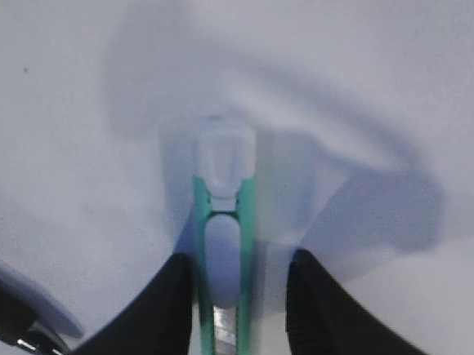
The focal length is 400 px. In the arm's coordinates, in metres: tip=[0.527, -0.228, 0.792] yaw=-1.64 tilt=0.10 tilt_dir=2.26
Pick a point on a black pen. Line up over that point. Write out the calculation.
Black pen: pixel (8, 318)
Where the gripper would land: (236, 264)
Error right in the picture ≈ -0.066 m
Error up in the picture ≈ -0.014 m
Picture right, in the arm's axes = (cos(yaw), sin(yaw)) = (cos(-1.64), sin(-1.64)) = (-0.069, -0.998)
Picture up, in the arm's axes = (-sin(yaw), cos(yaw)) = (0.998, -0.069)
Move = error right × picture right + error up × picture up = -0.066 × (-0.069, -0.998) + (-0.014) × (0.998, -0.069) = (-0.009, 0.067) m
Target = tip + move = (0.527, -0.228) + (-0.009, 0.067) = (0.518, -0.161) m
Distance to move = √((-0.009)² + 0.067²) = 0.068 m
Already lined up (within 0.02 m)? 0.068 ≥ 0.02, so no
